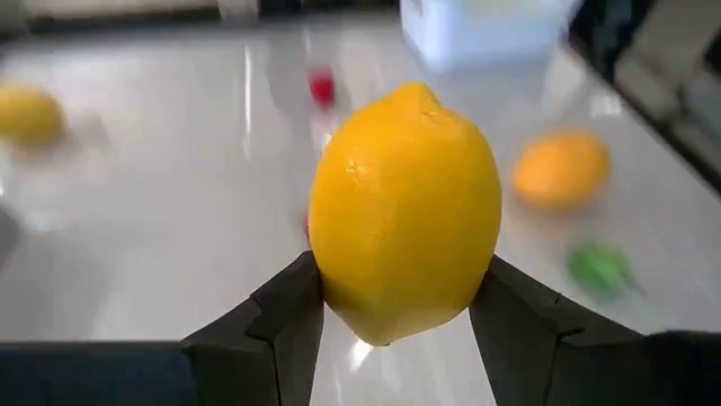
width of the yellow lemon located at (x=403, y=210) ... 4.8 cm.
